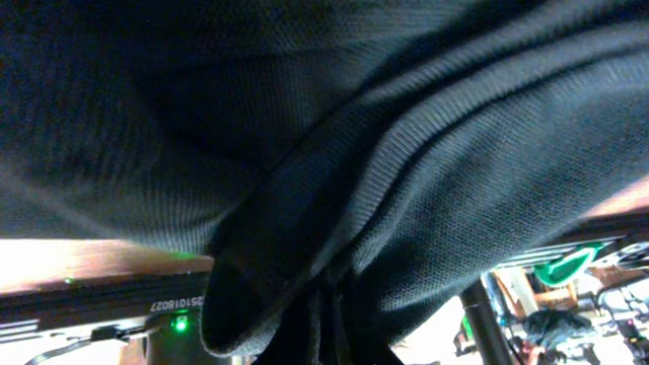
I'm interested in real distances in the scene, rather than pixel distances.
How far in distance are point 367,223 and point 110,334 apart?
9.88 inches

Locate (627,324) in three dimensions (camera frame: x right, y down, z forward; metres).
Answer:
(1.308, 0.617, 1.421)

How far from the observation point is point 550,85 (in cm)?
9.9

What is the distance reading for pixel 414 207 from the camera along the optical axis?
0.353ft

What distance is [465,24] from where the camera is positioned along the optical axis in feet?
0.282

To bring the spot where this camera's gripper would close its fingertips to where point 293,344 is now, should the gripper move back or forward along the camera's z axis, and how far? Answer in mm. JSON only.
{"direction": "back", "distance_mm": 35}

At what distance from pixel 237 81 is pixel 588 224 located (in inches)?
13.96

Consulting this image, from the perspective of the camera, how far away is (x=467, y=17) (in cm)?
8.5

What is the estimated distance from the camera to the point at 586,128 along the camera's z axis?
0.110 meters

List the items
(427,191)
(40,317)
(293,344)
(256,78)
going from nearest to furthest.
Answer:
(293,344) → (256,78) → (427,191) → (40,317)

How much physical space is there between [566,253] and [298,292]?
342 millimetres

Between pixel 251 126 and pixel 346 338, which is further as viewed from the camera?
pixel 251 126

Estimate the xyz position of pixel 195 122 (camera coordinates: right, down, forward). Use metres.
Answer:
(-0.037, -0.017, 0.092)

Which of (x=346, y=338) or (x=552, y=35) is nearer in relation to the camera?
(x=346, y=338)

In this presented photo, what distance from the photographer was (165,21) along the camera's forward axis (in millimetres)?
74

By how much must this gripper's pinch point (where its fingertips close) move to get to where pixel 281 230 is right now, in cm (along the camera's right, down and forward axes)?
(-1.3, -1.9, 0.5)

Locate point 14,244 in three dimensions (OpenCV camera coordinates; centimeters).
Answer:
(-17.3, 3.4, 18.0)

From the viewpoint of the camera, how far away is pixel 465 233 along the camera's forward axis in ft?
0.367

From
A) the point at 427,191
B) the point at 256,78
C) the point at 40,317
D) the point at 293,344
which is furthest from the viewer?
the point at 40,317

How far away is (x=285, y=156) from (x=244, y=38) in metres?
0.036

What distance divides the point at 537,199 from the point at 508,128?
30 millimetres

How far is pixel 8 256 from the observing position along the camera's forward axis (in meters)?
0.191

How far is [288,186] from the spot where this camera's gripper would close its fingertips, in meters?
0.035

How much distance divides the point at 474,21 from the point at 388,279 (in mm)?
82

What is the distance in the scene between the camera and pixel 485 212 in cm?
11.1

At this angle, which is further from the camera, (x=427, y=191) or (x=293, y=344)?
(x=427, y=191)

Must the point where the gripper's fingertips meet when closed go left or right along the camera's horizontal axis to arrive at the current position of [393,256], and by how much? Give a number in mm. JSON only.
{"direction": "right", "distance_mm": 24}
